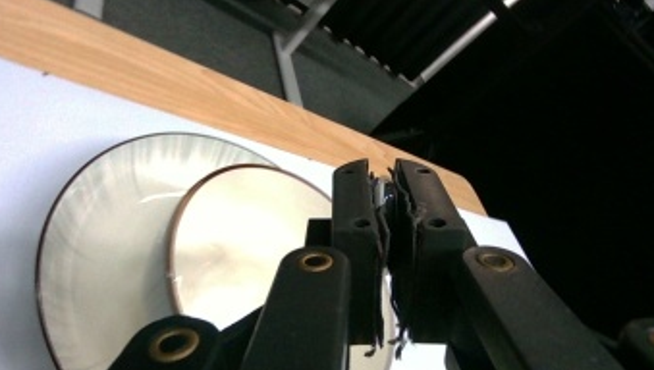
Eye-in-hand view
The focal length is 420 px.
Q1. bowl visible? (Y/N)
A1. Y.

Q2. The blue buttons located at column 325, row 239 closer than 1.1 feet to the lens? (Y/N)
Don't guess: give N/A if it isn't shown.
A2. N/A

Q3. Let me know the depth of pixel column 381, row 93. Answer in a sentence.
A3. From the lens, pixel column 381, row 93 is about 7.7 feet away.

